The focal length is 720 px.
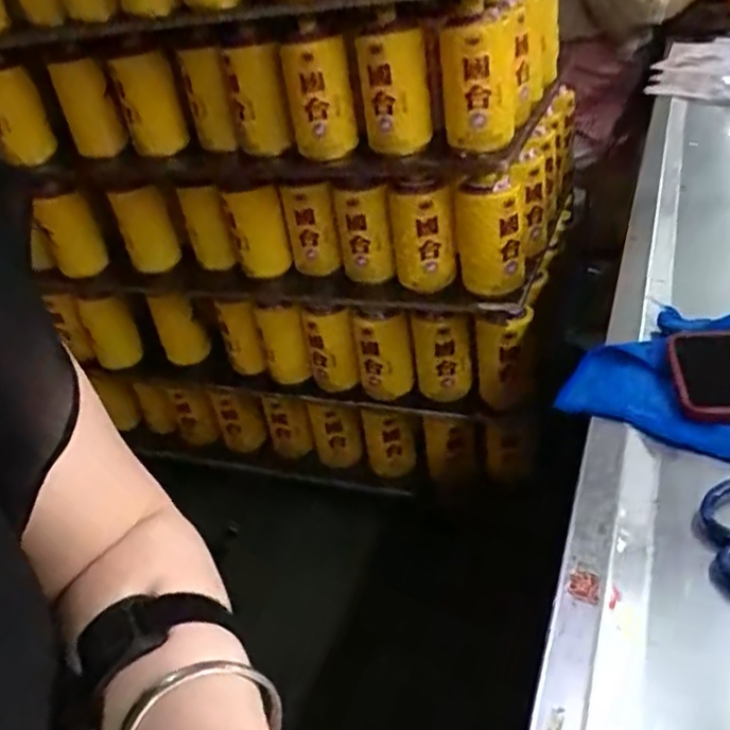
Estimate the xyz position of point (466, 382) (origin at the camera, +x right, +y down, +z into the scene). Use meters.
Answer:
(0.161, 0.028, 1.148)

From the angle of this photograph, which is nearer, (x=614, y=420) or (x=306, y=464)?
(x=614, y=420)

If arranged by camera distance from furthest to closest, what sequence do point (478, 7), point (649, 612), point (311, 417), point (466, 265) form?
point (311, 417), point (466, 265), point (478, 7), point (649, 612)

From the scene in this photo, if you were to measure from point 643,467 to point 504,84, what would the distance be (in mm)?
606

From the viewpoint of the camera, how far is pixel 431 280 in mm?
1042

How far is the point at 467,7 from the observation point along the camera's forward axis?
88.9 centimetres

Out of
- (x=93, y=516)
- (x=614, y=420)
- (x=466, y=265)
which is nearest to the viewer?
(x=93, y=516)

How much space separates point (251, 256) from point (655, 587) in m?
0.908

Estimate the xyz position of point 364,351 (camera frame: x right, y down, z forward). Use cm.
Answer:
(-0.1, -2.1, 114.0)

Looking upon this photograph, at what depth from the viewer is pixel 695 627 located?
0.350 meters

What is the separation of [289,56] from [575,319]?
581mm

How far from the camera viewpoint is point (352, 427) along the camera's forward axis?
4.262 ft

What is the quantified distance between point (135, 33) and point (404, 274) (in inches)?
21.43

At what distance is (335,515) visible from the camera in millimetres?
1431

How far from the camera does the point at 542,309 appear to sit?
45.17 inches

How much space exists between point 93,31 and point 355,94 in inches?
18.10

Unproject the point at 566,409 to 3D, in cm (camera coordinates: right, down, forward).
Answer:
(14.0, 3.1, 50.2)

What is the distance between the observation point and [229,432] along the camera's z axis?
144.2 cm

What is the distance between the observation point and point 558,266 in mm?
1105

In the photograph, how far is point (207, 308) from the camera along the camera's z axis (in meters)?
1.317

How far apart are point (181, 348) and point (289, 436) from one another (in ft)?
0.884

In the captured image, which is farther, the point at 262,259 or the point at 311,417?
the point at 311,417

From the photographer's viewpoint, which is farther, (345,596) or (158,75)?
(345,596)
